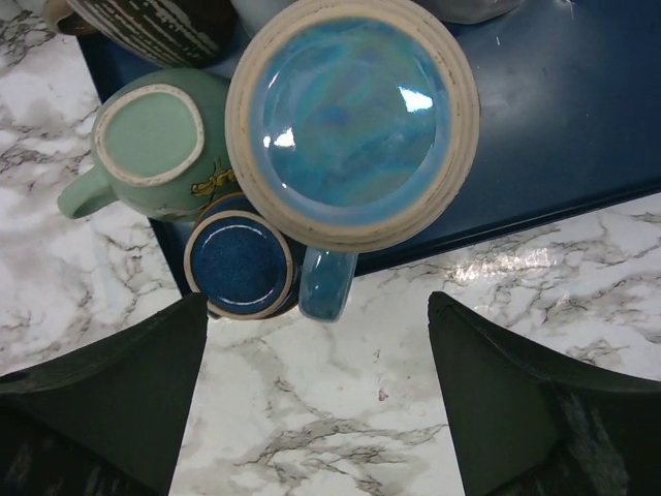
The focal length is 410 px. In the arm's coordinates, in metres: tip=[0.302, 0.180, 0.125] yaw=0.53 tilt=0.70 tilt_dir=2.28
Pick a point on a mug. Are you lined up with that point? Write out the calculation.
Mug: pixel (159, 152)
Going straight down, the gripper lands at: (323, 292)
Offset right in the picture ≈ -0.077 m
Offset up in the picture ≈ 0.057 m
Picture right, in the arm's axes = (cos(yaw), sin(yaw)) = (cos(0.53), sin(0.53)) = (0.863, 0.506)
Picture up, in the arm's axes = (-sin(yaw), cos(yaw)) = (-0.506, 0.863)
Move = offset right * picture right + offset up * picture up = -0.077 * (0.863, 0.506) + 0.057 * (-0.506, 0.863) = (-0.095, 0.010) m
New position = tip + move = (0.302, 0.180) + (-0.095, 0.010) = (0.207, 0.190) m
Length of the move = sqrt((-0.095)^2 + 0.010^2) = 0.096 m
Lined up (within 0.02 m)? 0.096 >= 0.02, so no
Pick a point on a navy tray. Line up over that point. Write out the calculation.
Navy tray: pixel (568, 71)
Going straight down, the gripper lands at: (323, 292)
Offset right in the picture ≈ 0.121 m
Offset up in the picture ≈ 0.101 m
Picture right, in the arm's axes = (cos(yaw), sin(yaw)) = (cos(0.53), sin(0.53)) = (0.863, 0.506)
Picture up, in the arm's axes = (-sin(yaw), cos(yaw)) = (-0.506, 0.863)
Move = offset right * picture right + offset up * picture up = 0.121 * (0.863, 0.506) + 0.101 * (-0.506, 0.863) = (0.053, 0.148) m
New position = tip + move = (0.302, 0.180) + (0.053, 0.148) = (0.355, 0.328) m
Length of the move = sqrt(0.053^2 + 0.148^2) = 0.157 m
Lined up before the move (within 0.02 m)? 0.157 >= 0.02, so no
